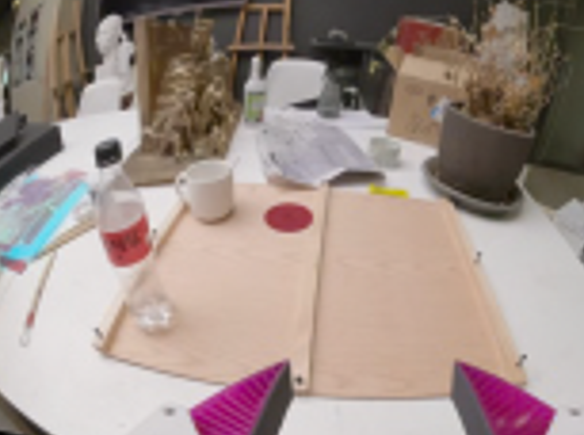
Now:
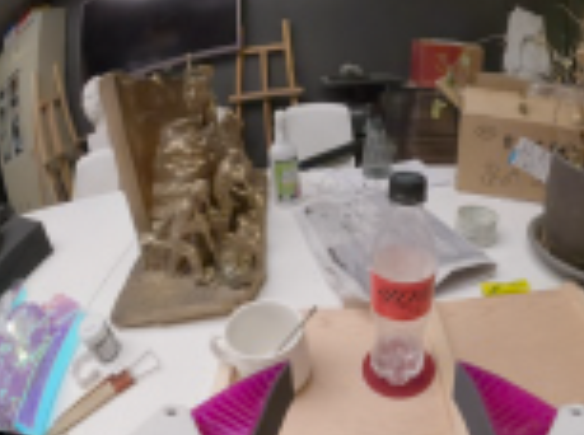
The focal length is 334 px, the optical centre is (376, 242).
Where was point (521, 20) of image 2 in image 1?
[506, 13]
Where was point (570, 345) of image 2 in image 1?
[423, 232]
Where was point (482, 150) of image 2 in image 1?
[410, 104]
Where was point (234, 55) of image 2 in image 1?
[239, 9]
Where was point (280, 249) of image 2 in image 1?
[237, 152]
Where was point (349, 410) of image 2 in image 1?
[248, 232]
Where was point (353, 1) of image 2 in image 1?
out of view
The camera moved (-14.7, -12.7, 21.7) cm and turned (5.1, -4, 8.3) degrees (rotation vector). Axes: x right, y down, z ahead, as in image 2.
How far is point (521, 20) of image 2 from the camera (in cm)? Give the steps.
In image 1: (506, 13)
Lens distortion: too large to triangulate
Depth ≈ 169.1 cm
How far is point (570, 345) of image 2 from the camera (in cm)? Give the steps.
In image 1: (423, 232)
Lens distortion: too large to triangulate
Depth ≈ 40.4 cm
